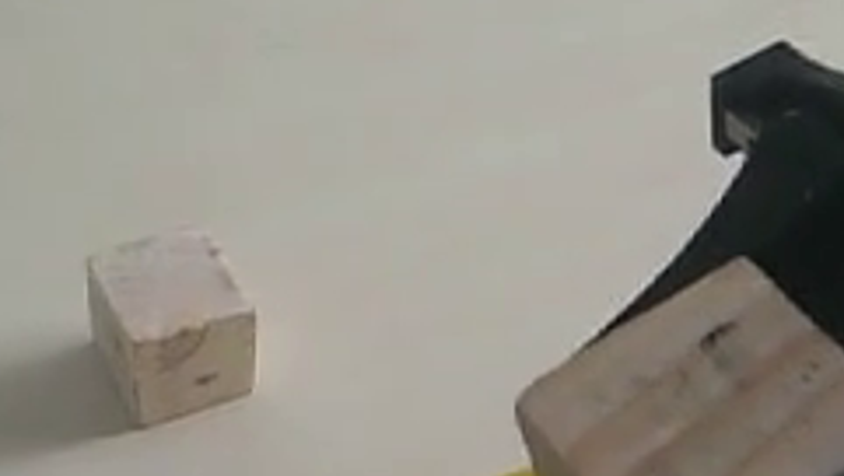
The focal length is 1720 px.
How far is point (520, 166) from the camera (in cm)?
61.8
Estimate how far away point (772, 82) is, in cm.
33.6
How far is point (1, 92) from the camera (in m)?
0.61
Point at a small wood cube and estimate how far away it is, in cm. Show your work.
Position in the image: (176, 323)
Edge pixels: (145, 238), (201, 407)
Size in pixels = √((201 - 145)² + (407 - 238)²) = 178 px
Physical size ≈ 5.4 cm
Depth = focal length × physical size / size in pixels = 1720 × 5.4 / 178 = 52.2 cm
